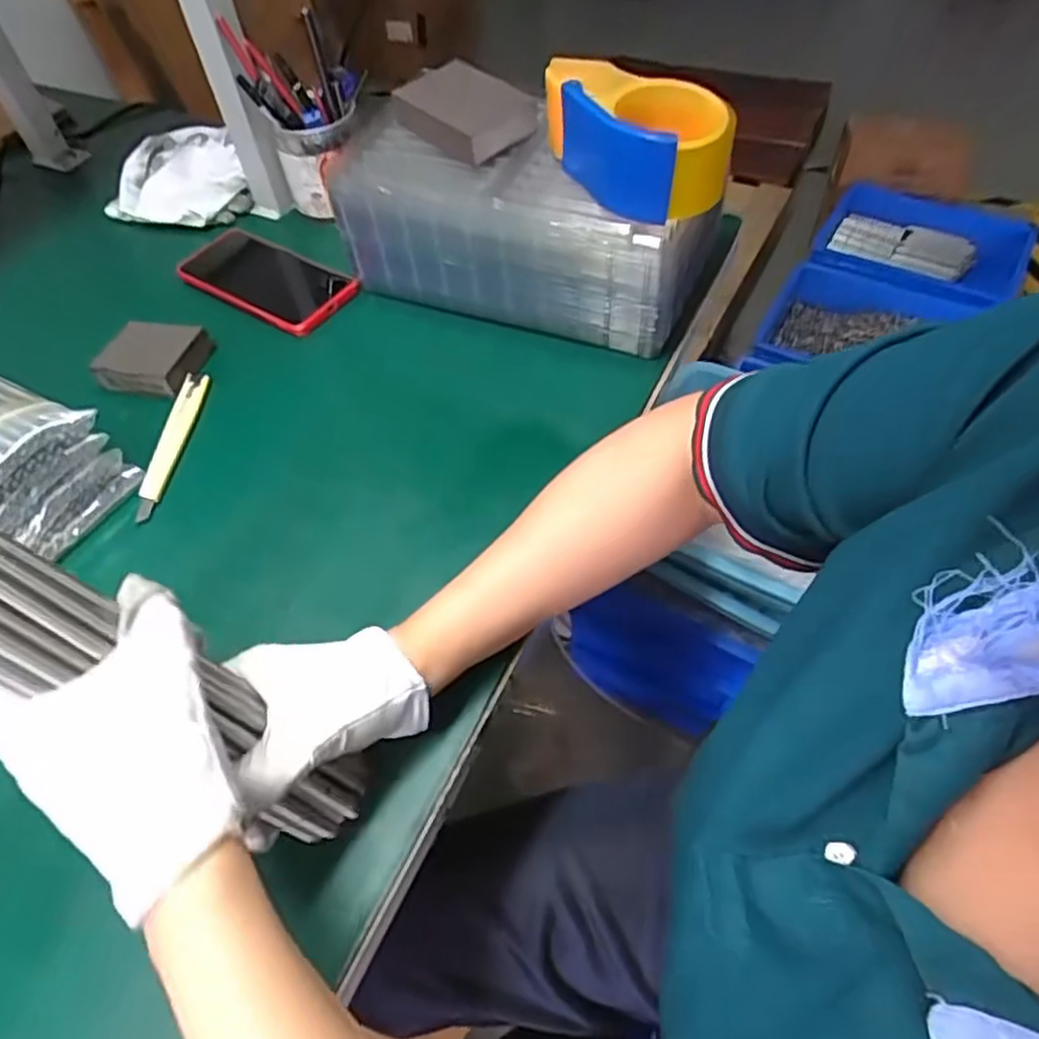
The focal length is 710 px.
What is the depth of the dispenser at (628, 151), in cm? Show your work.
Endpoints: (547, 138), (734, 138)
Real span ≈ 12.9 cm
Span in pixels = 734 - 547 = 187 px
Distance from the camera = focal length × real span / span in pixels = 710 × 12.9 / 187 = 49.0 cm
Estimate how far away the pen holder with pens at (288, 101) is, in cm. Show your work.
Endpoints: (223, 15), (321, 220)
Real span ≈ 20.8 cm
Span in pixels = √((321 - 223)² + (220 - 15)²) = 227 px
Distance from the camera = focal length × real span / span in pixels = 710 × 20.8 / 227 = 65.1 cm
